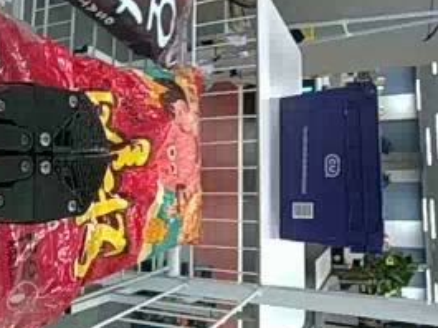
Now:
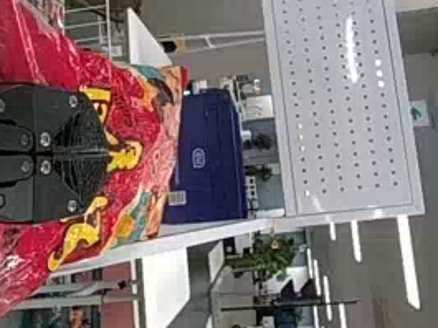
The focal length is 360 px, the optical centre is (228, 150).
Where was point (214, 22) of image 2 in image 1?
[349, 8]
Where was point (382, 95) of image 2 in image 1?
out of view
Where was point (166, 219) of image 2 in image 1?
[289, 234]
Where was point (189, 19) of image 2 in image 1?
[320, 5]
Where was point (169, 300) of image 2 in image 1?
out of view
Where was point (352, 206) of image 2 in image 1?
out of view
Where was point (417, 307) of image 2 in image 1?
out of view
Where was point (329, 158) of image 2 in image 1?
out of view
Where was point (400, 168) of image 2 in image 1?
out of view
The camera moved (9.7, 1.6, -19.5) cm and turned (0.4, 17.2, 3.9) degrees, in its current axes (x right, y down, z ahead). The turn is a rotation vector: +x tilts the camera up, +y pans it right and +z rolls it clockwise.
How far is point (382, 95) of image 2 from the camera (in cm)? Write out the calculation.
Same point in image 1: out of view, so can't triangulate
Depth by eye ≈ 52.0 cm
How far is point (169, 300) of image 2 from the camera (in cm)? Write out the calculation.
Same point in image 1: out of view, so can't triangulate
Depth by eye ≈ 141.6 cm
